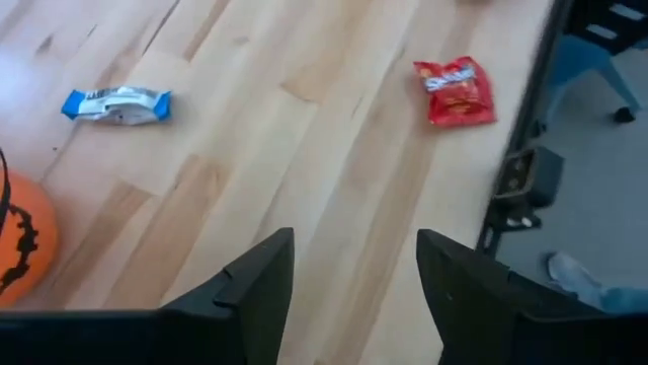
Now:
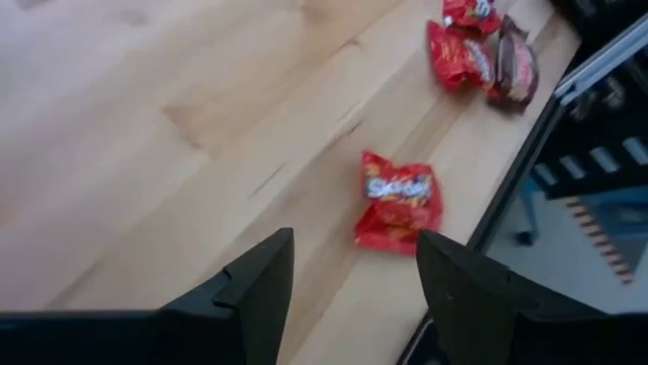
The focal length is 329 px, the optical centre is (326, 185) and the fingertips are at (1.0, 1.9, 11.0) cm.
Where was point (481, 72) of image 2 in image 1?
out of view
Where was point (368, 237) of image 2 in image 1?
[438, 119]
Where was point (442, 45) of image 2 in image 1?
out of view
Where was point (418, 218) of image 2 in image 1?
[472, 93]
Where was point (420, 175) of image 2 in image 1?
[464, 65]
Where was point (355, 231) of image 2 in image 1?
[428, 118]
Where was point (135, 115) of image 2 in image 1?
[264, 96]
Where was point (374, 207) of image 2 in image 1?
[435, 97]
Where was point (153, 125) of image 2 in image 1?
[276, 99]
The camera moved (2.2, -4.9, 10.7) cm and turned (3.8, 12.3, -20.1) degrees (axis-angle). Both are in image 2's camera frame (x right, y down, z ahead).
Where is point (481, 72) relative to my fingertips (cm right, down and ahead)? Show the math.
In image 1: out of view, so can't triangulate
Depth: about 28.4 cm
Right of the camera: about 13.5 cm
Down from the camera: about -9.9 cm
From the fingertips = (right, down, depth) - fingertips = (13.5, -9.9, 28.4) - (1.0, 1.9, 11.0) = (12.5, -11.8, 17.4) cm
Is that point where the fingertips would close? no
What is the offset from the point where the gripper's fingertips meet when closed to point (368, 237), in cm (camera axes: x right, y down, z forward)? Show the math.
In image 1: (438, 119)
Lens distortion: small
Without the rotation = (438, 119) rotated by (-3.8, -12.3, 20.1) degrees = (375, 172)
Parallax in y = 172 - 237 = -65 px
Pixels from centre = 172 - 185 = -13 px
Depth = (focal length * move down - pixels from centre * move ahead) / parallax = (329 * (-4.9) - (-13) * 10.7) / (-65) = (-1612.1 - (-139.1)) / (-65) = -1473 / (-65) = 22.7 cm
Right of the camera = (x - centre x) * depth / focal length = (368 - 326) * 22.7 / 329 = 2.9 cm
Down from the camera = (y - centre y) * depth / focal length = (237 - 185) * 22.7 / 329 = 3.6 cm
From the fingertips = (right, down, depth) - fingertips = (2.9, 3.6, 22.7) - (1.0, 1.9, 11.0) = (1.9, 1.7, 11.7) cm
Is that point where the fingertips would close? no
